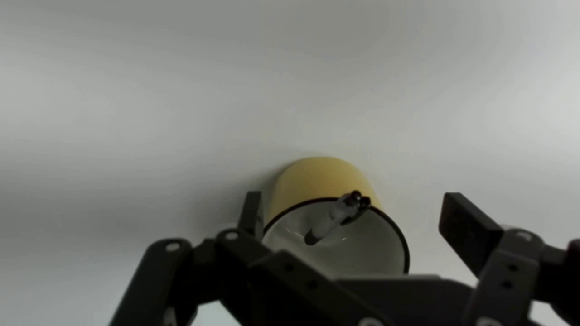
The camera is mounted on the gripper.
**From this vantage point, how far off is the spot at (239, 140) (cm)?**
Roughly 26.2 cm.

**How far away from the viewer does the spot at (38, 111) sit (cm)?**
Roughly 25.5 cm.

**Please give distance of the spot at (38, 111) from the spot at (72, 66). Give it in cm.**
Approximately 4.9 cm.

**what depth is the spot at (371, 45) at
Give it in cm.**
23.3 cm or so.

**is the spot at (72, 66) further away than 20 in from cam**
no

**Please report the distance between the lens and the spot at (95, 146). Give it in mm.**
The spot at (95, 146) sits about 266 mm away.

